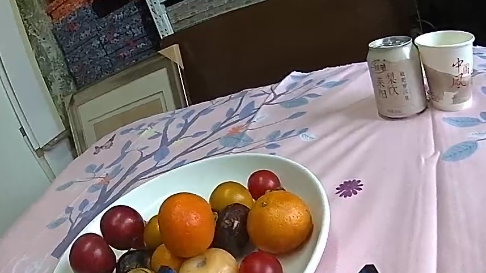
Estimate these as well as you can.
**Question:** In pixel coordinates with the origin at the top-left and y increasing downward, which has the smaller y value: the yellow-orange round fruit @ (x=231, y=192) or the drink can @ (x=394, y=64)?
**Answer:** the drink can

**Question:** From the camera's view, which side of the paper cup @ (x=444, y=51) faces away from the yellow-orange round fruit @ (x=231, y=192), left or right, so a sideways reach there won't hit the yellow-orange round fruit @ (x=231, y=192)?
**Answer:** right

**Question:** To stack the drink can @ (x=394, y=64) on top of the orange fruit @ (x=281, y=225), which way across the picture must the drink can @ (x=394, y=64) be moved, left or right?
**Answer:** left

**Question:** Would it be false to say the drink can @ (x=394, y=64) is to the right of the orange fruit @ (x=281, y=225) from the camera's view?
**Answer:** no

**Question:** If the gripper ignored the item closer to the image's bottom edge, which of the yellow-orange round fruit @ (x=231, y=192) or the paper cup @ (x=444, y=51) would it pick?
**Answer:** the paper cup

